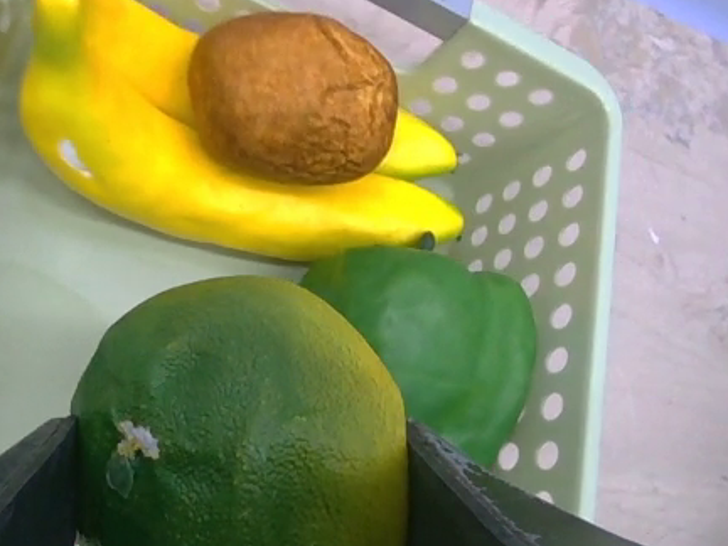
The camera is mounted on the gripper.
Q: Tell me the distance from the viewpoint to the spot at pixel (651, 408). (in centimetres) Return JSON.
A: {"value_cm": 35.4}
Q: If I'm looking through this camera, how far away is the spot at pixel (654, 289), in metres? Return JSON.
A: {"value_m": 0.376}
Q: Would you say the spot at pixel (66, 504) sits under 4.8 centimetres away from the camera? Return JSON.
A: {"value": false}
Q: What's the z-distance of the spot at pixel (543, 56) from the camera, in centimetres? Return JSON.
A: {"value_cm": 25.5}
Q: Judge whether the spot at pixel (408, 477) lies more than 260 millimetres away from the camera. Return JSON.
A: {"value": false}
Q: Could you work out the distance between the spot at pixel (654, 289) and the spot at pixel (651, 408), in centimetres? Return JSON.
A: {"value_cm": 5.9}
